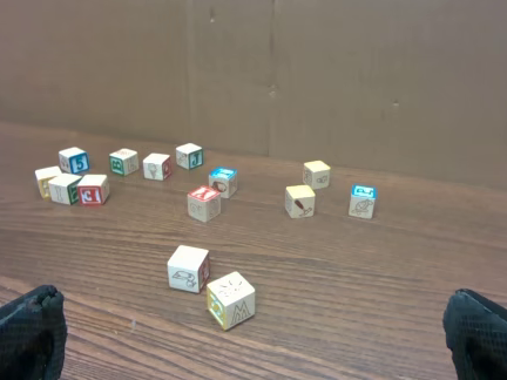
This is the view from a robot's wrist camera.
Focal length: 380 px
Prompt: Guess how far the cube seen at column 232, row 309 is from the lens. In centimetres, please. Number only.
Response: 31.1

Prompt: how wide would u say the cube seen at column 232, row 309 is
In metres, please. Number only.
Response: 0.042

